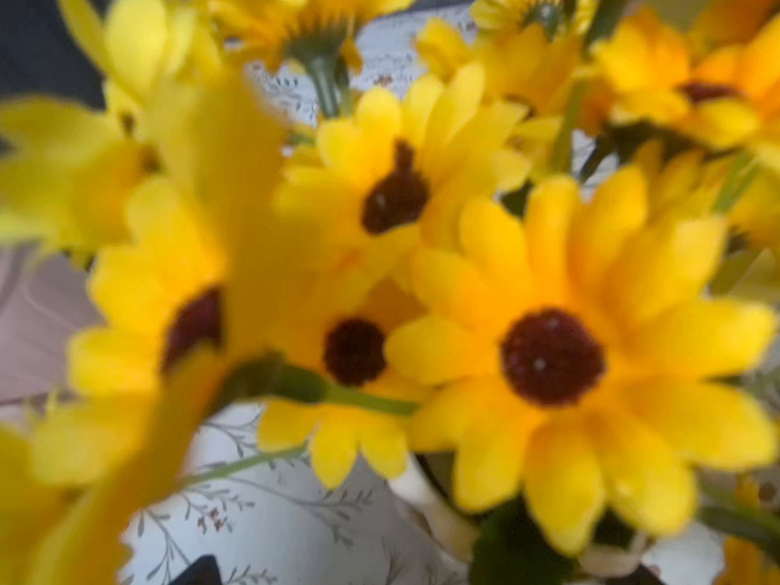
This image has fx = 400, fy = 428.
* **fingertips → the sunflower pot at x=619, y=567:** 2 in
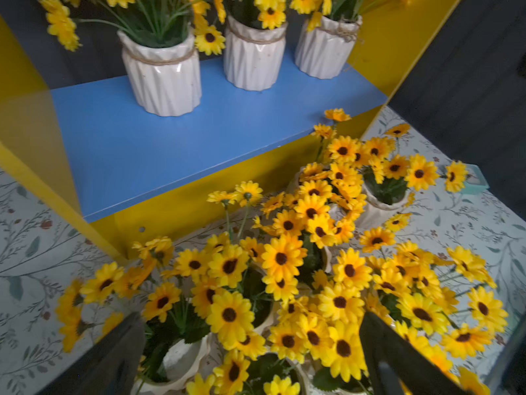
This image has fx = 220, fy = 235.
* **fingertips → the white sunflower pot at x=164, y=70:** 10 in
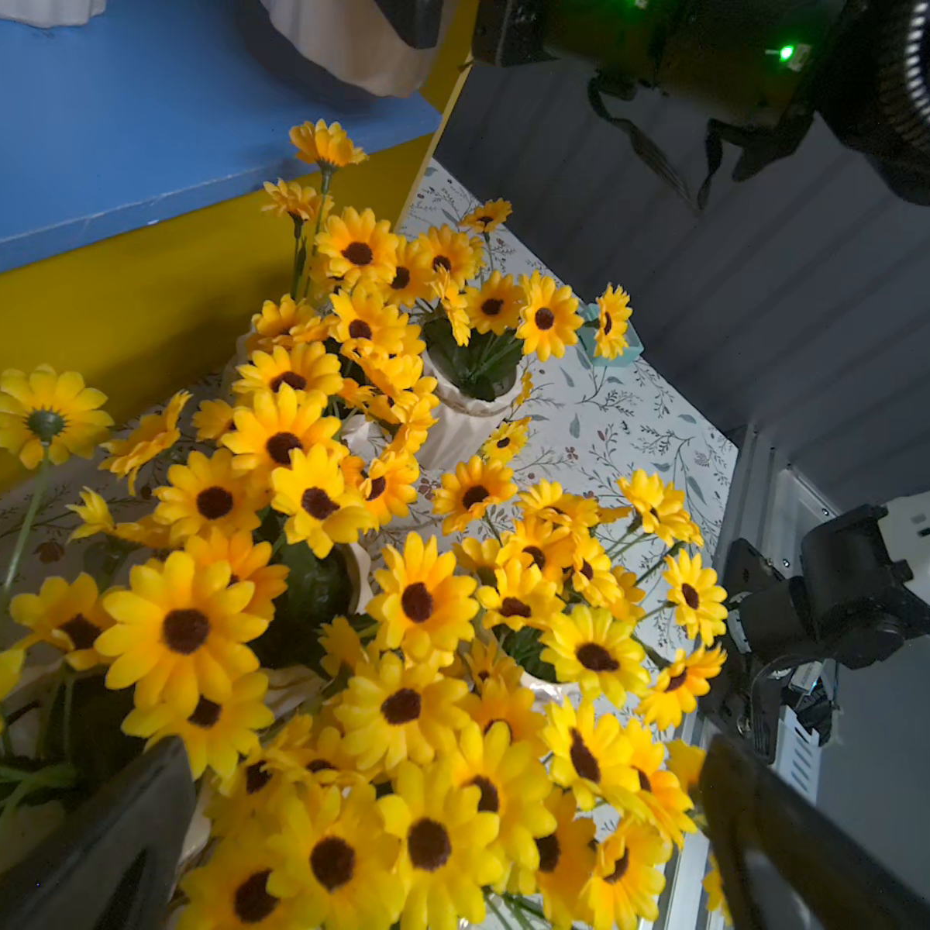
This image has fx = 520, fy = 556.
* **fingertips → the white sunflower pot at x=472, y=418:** 11 in
